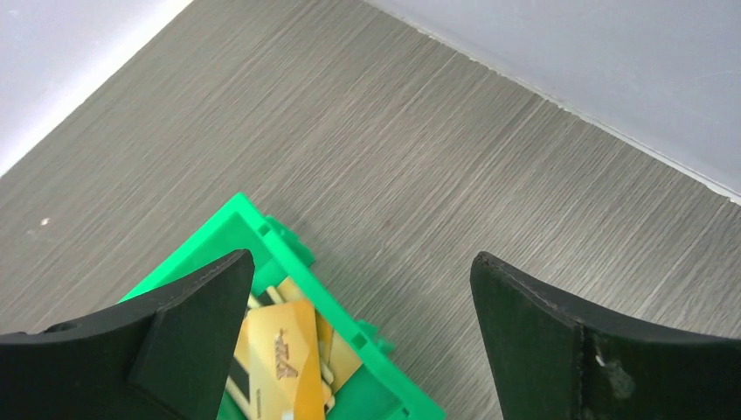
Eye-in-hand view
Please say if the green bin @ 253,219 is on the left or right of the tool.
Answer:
left
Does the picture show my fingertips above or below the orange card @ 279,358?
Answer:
above
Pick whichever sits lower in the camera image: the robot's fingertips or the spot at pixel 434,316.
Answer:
the spot at pixel 434,316
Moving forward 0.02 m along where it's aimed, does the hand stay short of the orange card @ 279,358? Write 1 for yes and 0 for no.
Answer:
0
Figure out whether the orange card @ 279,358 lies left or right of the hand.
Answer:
left
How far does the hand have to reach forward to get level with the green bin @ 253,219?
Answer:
around 6.5 cm
